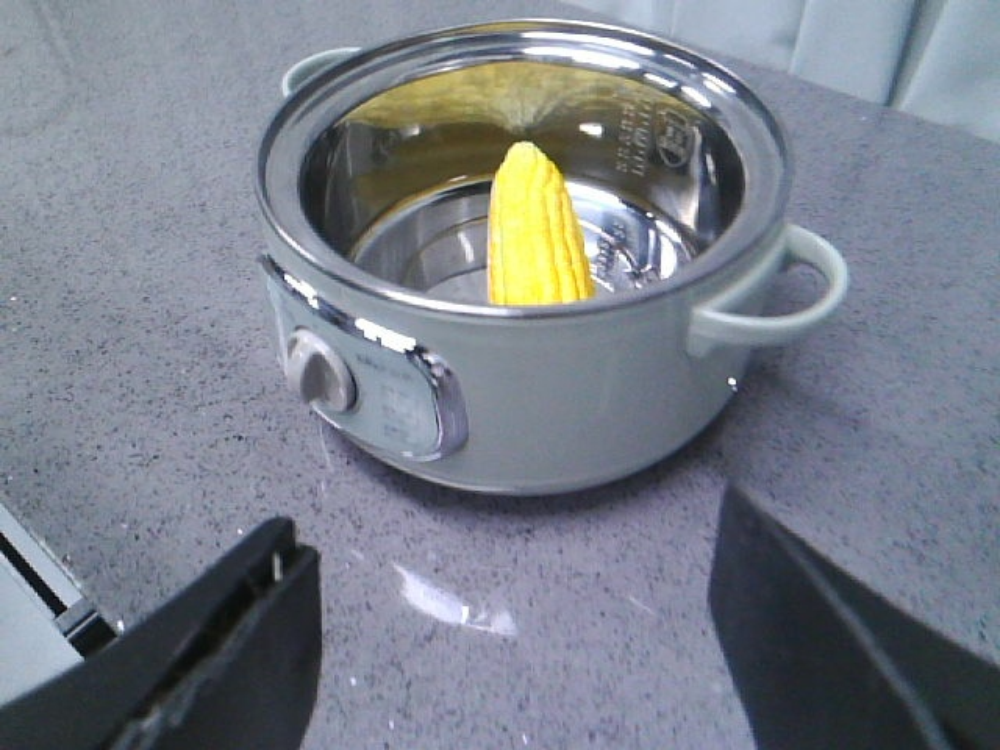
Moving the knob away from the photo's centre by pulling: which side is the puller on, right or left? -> left
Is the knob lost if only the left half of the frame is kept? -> no
